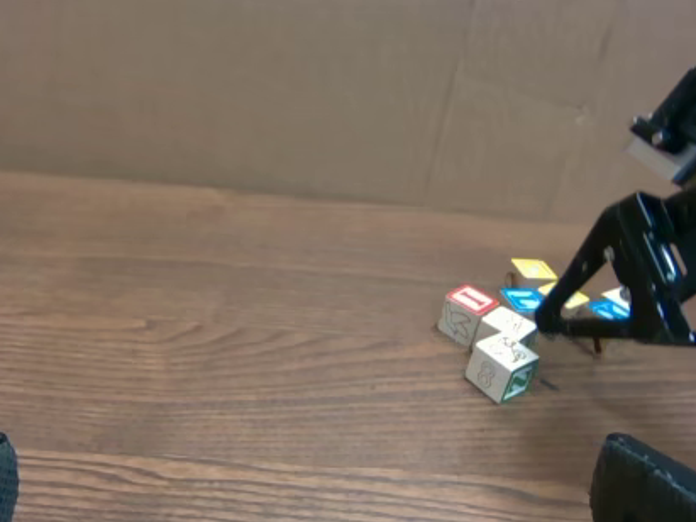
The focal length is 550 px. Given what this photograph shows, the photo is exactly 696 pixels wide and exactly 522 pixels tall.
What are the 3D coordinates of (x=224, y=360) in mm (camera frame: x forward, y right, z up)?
(362, -83, -66)

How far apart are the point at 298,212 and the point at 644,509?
520 mm

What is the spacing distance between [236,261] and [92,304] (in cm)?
12.7

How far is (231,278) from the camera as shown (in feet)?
1.484

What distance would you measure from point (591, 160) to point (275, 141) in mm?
350

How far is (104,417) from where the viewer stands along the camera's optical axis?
0.995ft

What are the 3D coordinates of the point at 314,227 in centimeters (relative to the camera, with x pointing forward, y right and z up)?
(55.8, -3.6, 3.3)

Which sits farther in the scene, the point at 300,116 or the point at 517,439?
the point at 300,116

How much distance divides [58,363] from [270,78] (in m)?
0.361

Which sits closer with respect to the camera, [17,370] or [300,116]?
[17,370]

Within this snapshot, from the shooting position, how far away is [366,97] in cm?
58.3

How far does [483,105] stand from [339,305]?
0.959 feet

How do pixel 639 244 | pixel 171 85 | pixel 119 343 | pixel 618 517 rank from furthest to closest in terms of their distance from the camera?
pixel 171 85
pixel 119 343
pixel 639 244
pixel 618 517

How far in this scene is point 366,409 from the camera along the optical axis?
344mm

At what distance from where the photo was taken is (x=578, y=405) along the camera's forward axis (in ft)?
1.244

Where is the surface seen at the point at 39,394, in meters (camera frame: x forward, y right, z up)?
(0.310, -0.184, -0.079)

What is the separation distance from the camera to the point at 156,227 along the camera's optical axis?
51.2 centimetres

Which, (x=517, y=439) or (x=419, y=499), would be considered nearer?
(x=419, y=499)

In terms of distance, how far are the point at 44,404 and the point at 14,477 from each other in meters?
0.248

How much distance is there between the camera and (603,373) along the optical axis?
1.359 feet

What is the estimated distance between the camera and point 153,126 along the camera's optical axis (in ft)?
1.921

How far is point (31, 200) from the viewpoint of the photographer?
0.524 m

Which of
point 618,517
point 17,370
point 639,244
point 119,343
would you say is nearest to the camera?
point 618,517
